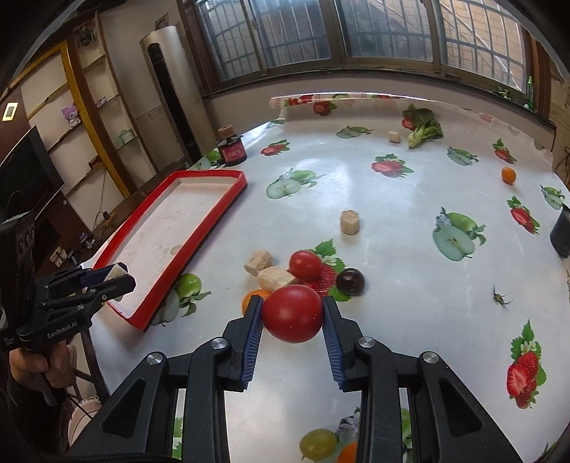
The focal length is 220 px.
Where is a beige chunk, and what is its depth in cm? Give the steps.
Position in the image: (271, 279)
Edges: (259, 283), (289, 272)
Span in pixels = sqrt((289 - 259)**2 + (283 - 272)**2) = 32 px
Actual span ~ 3.1 cm
Distance = focal length * actual span / span in pixels = 220 * 3.1 / 32 = 21.3 cm
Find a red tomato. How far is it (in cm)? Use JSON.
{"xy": [291, 314], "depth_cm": 10.3}
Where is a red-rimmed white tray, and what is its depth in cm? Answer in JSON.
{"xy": [167, 229], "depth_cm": 34.3}
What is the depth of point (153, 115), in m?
1.60
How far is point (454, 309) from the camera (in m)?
0.16
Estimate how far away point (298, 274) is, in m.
0.21
